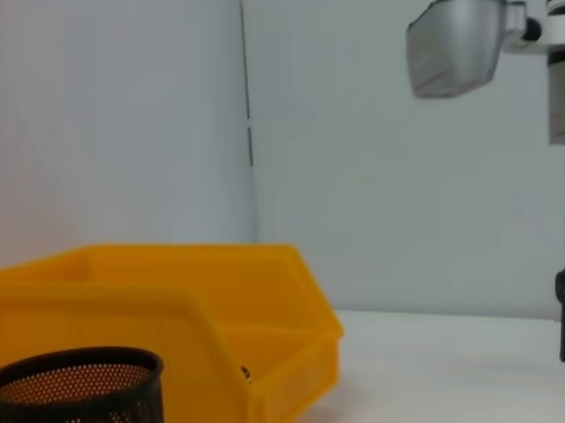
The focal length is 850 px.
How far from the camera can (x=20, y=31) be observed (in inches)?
24.18

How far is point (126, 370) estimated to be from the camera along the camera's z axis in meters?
0.432

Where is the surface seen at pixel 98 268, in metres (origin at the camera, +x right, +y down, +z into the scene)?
(-0.143, 0.044, 0.664)

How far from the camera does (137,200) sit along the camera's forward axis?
75.1 centimetres

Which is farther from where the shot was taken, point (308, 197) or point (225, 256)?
point (308, 197)

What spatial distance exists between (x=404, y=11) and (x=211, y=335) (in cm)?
47.9

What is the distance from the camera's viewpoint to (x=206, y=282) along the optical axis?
637mm

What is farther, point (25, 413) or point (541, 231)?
point (541, 231)

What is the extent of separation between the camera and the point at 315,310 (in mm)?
609

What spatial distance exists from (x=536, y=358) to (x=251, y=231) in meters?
0.350

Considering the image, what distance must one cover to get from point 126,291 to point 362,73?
45.4 cm

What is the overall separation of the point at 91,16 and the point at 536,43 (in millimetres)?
371

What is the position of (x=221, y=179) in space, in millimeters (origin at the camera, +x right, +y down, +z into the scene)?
(-64, -34, 888)

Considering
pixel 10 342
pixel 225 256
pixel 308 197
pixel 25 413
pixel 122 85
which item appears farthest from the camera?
pixel 308 197

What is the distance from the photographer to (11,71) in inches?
23.92

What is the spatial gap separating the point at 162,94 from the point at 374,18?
0.775ft

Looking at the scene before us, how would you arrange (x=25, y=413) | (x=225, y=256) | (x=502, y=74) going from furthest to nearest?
(x=502, y=74)
(x=225, y=256)
(x=25, y=413)

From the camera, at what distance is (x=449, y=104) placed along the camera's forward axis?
849 mm

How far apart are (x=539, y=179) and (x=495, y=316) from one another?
0.480 feet

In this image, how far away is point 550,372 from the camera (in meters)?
0.680

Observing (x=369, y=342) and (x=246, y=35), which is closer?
(x=369, y=342)

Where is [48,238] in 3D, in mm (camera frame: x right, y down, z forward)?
(-177, 20, 646)

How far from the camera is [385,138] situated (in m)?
0.881
